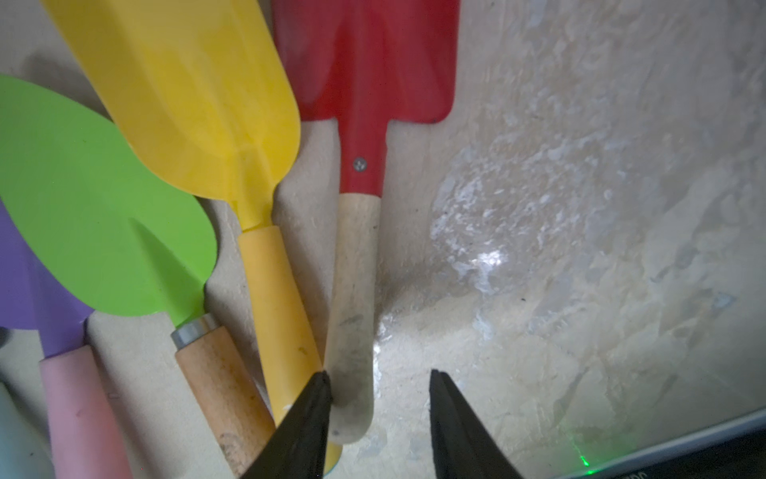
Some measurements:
The remaining forward travel before the fingers are even with the yellow shovel at (179, 62) is 5.3cm.
The sideways correction needed to align the end effector with the purple blade is 16.1cm to the left.
The distance from the fingertips to the purple shovel at (68, 366) is 16.0cm.
To point right at the yellow shovel at (179, 62), I need to shift 7.5cm to the left and 9.7cm up.
